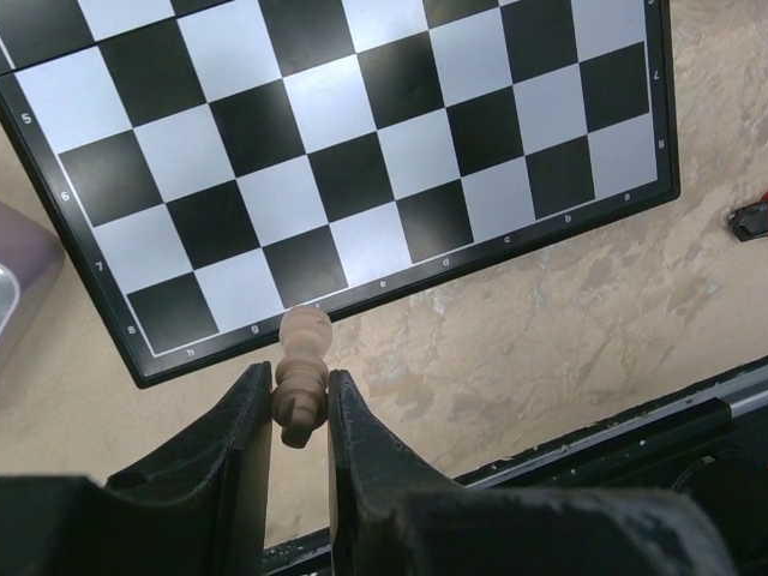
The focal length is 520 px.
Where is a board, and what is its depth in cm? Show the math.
Position in the image: (316, 153)
Endpoints: (40, 193), (677, 193)
Span in pixels = 677 - 40 = 637 px
Real span ≈ 29.4 cm
Distance from the camera = focal length · real span / span in pixels = 520 · 29.4 / 637 = 24.0 cm
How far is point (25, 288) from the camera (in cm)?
19.1
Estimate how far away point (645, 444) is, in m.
0.323
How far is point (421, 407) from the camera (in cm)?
29.2
